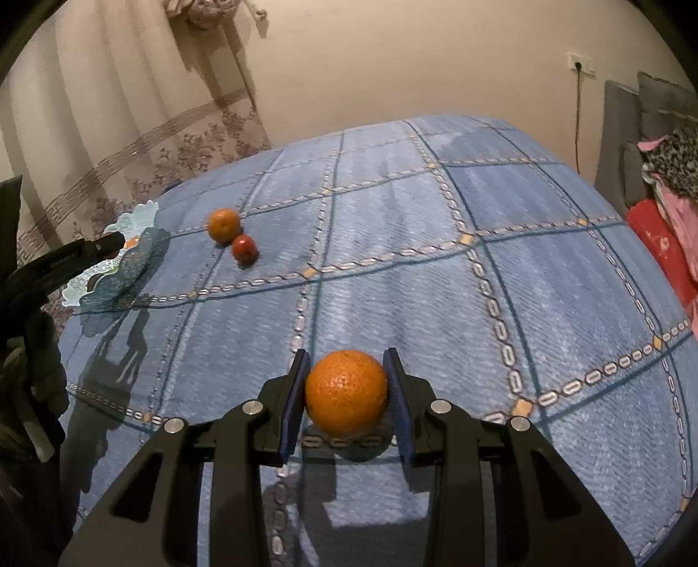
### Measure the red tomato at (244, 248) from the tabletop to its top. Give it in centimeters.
I'd say 2.3 cm.

